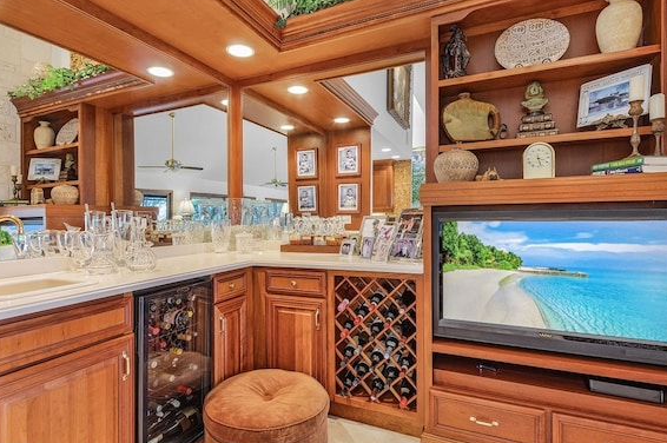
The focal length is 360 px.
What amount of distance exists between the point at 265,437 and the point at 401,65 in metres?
2.38

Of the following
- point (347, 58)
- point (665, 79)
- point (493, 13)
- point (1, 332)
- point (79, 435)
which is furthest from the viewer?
point (347, 58)

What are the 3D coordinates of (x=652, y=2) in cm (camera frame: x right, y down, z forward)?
(158, -108, 182)

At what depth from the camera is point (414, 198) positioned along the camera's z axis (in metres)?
2.90

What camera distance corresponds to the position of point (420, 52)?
238cm

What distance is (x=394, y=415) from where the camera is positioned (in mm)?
2119

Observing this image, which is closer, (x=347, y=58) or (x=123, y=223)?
(x=123, y=223)

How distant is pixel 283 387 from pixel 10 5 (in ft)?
7.54

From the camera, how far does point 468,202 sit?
187 cm

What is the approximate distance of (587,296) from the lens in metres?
1.71

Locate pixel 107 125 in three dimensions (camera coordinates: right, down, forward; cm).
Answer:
(-136, -58, 215)

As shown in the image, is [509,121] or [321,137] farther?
[321,137]

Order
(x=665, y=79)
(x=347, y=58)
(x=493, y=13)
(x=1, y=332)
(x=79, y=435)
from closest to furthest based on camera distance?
(x=1, y=332) → (x=79, y=435) → (x=665, y=79) → (x=493, y=13) → (x=347, y=58)

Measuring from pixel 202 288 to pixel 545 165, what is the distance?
1.91 metres

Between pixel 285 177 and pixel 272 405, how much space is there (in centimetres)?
206

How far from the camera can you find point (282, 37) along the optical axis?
2373 mm

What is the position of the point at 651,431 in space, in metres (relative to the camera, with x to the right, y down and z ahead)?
(1.32, 0.87, 1.57)

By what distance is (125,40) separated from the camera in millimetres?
2088

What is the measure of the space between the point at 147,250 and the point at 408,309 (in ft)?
4.80

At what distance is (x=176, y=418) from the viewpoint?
1.87 meters

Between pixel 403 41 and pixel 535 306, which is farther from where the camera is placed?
pixel 403 41

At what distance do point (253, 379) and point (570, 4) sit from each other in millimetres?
2644

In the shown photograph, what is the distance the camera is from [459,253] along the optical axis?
194 cm
